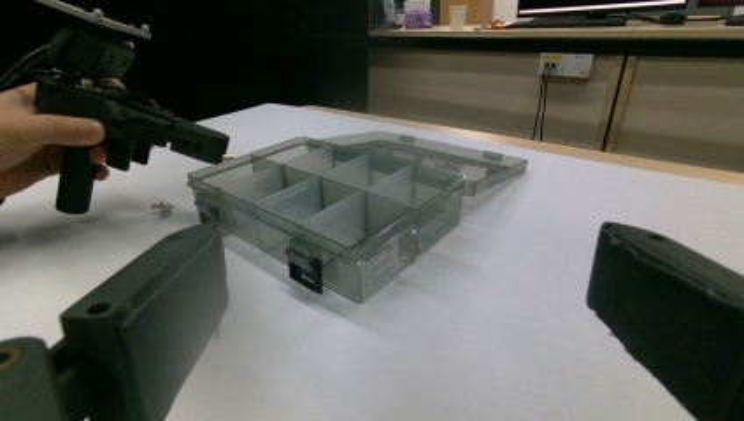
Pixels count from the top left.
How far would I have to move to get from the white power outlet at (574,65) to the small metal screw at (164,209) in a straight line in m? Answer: 1.414
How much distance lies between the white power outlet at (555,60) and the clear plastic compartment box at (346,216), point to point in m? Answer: 1.383
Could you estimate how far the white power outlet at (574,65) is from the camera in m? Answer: 1.315
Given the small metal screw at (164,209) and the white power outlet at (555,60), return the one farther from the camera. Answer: white power outlet
